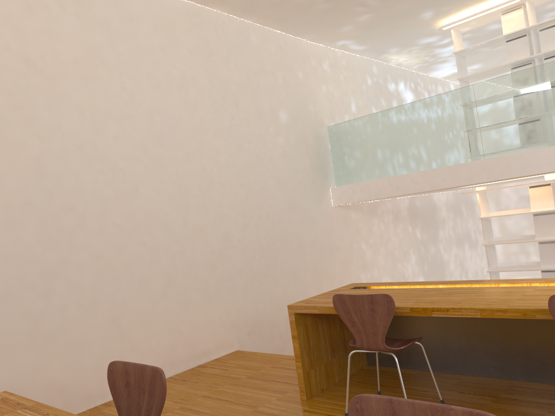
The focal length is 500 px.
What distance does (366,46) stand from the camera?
6639mm

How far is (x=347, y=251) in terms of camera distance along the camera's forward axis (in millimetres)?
6193

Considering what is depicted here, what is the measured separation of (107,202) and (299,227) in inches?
91.2

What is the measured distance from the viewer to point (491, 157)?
4.90 metres

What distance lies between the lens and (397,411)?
1162 millimetres

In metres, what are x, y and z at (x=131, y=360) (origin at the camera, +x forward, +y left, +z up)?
(3.87, 1.14, -1.19)

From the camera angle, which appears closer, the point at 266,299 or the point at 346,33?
the point at 266,299

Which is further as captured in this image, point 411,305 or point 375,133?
point 375,133

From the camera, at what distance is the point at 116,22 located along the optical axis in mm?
4142

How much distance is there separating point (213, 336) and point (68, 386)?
134 centimetres

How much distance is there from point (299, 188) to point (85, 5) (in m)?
2.83

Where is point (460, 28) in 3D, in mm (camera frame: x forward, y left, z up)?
(6231, -2295, 2253)

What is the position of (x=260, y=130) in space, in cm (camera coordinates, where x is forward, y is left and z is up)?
(530, 18, 83)

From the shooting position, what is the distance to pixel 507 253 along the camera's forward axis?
9897 millimetres

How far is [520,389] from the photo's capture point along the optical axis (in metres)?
2.84

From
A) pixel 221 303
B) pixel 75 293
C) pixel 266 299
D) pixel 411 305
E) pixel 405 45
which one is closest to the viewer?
pixel 411 305

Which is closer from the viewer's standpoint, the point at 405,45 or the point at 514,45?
the point at 514,45

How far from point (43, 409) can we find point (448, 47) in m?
7.10

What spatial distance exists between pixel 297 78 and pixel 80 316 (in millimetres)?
3665

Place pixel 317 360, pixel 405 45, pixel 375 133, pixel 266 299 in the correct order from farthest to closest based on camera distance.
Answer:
1. pixel 405 45
2. pixel 375 133
3. pixel 266 299
4. pixel 317 360

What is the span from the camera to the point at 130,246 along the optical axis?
3985mm

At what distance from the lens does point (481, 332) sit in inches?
122

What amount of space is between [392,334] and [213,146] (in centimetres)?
241
